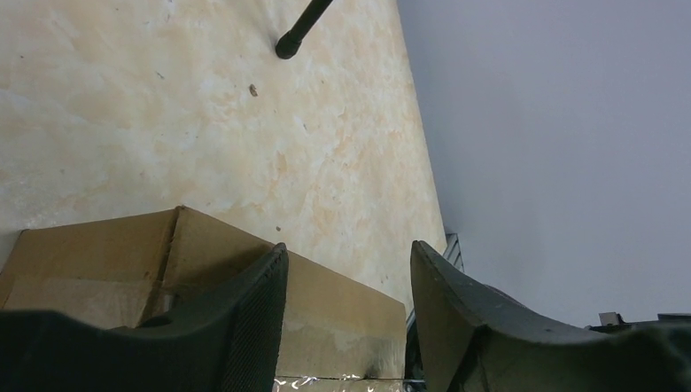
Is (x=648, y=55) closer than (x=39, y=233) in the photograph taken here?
No

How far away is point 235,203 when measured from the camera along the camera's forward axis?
0.294m

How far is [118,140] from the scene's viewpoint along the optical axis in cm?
22.2

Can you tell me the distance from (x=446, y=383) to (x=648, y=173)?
706 mm

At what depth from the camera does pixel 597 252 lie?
0.686 metres

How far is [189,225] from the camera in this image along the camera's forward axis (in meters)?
0.119

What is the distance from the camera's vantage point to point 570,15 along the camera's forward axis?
59.7cm

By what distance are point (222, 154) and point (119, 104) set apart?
79mm

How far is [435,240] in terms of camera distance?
700 mm

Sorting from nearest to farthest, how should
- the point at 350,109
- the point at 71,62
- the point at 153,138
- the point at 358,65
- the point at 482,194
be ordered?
the point at 71,62 → the point at 153,138 → the point at 350,109 → the point at 358,65 → the point at 482,194

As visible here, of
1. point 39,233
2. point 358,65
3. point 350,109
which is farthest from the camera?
point 358,65

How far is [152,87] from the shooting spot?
0.801 ft

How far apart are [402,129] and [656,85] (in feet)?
1.281

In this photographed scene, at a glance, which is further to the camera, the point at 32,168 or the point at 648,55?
the point at 648,55

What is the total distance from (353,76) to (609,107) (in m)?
0.435

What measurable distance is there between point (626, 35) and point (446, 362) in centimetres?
68.8

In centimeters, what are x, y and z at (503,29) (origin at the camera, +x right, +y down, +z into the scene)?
(26.8, -28.2, 64.4)

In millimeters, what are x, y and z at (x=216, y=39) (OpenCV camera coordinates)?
(-99, -120, 296)

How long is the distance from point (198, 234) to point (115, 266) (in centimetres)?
3.3

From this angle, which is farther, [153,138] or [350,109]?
[350,109]

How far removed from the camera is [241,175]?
0.303 metres

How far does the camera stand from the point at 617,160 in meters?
0.629

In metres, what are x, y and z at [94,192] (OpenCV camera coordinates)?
(-0.136, -0.002, 0.207)
